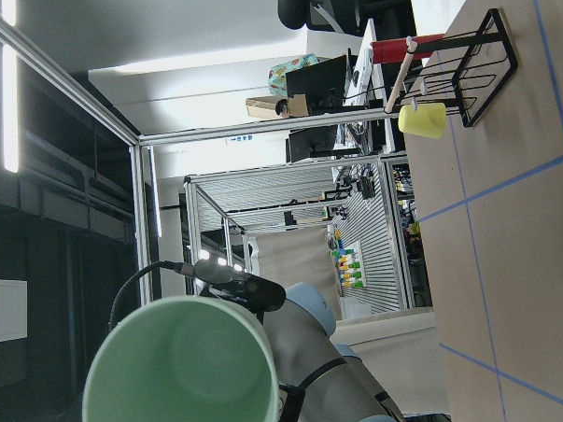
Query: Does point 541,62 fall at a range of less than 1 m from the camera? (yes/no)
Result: Yes
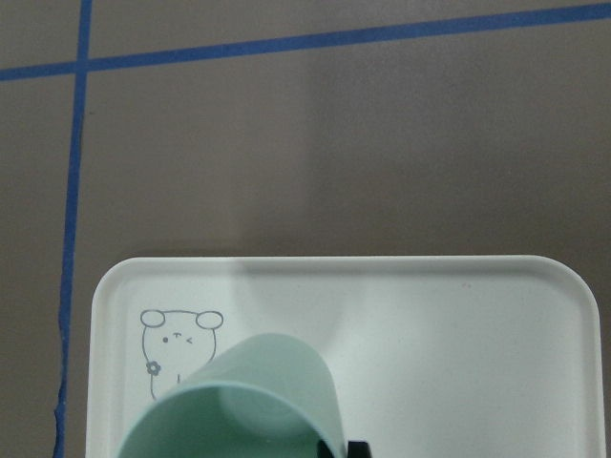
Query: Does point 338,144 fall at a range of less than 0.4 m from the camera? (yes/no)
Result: Yes
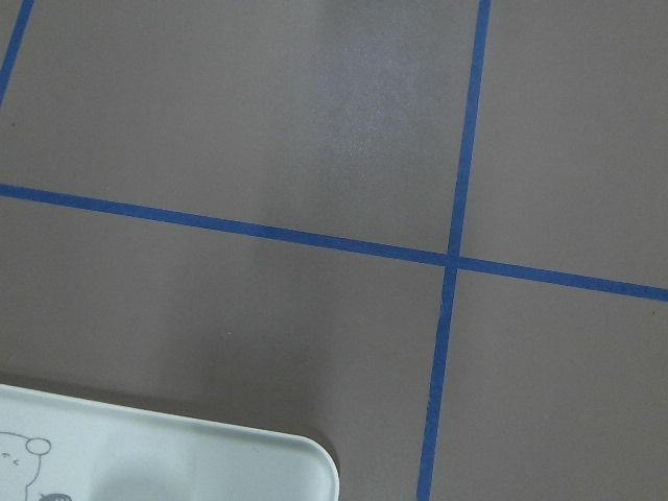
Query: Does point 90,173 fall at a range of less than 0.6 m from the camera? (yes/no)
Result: Yes
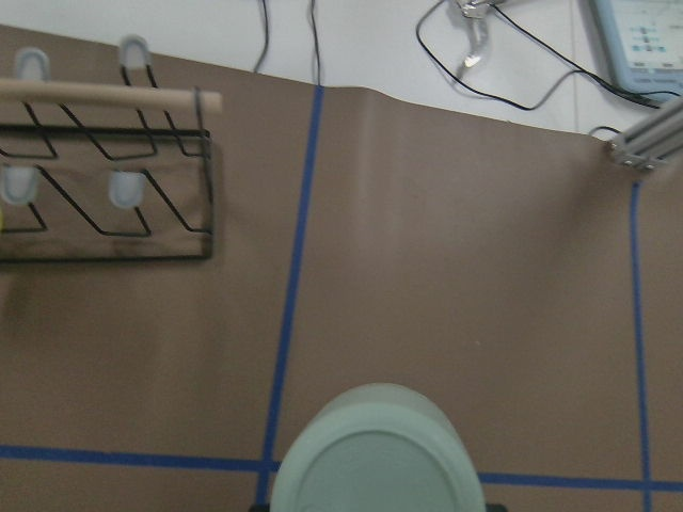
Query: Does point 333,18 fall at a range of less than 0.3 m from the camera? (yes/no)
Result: No
